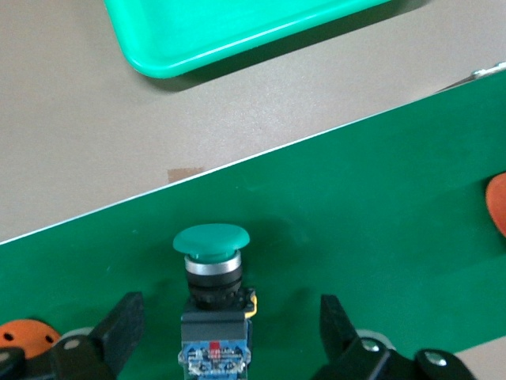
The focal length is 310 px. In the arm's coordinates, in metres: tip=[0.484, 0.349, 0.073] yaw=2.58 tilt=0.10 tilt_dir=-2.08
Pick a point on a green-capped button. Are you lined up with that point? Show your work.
Green-capped button: pixel (209, 243)
Where the gripper would land: (234, 302)
Gap right in the image ≈ -0.012 m
Gap up in the image ≈ 0.034 m
Image right, in the arm's axes = (cos(yaw), sin(yaw)) = (cos(2.58), sin(2.58)) = (-0.846, 0.533)
Image up, in the arm's axes = (-sin(yaw), cos(yaw)) = (-0.533, -0.846)
Move = gap right × image right + gap up × image up = -0.012 × (-0.846, 0.533) + 0.034 × (-0.533, -0.846) = (-0.008, -0.035) m
Target = tip + move = (0.484, 0.349) + (-0.008, -0.035) = (0.476, 0.314) m
Length of the move = √((-0.008)² + (-0.035)²) = 0.036 m
Lined up (within 0.02 m)? 0.036 ≥ 0.02, so no
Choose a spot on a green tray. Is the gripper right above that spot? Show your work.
Green tray: pixel (168, 37)
Where the gripper would land: (234, 302)
Gap right in the image ≈ -0.054 m
Gap up in the image ≈ 0.179 m
Image right, in the arm's axes = (cos(yaw), sin(yaw)) = (cos(2.58), sin(2.58)) = (-0.846, 0.533)
Image up, in the arm's axes = (-sin(yaw), cos(yaw)) = (-0.533, -0.846)
Move = gap right × image right + gap up × image up = -0.054 × (-0.846, 0.533) + 0.179 × (-0.533, -0.846) = (-0.050, -0.180) m
Target = tip + move = (0.484, 0.349) + (-0.050, -0.180) = (0.434, 0.169) m
Length of the move = √((-0.050)² + (-0.180)²) = 0.187 m
Lined up (within 0.02 m)? 0.187 ≥ 0.02, so no
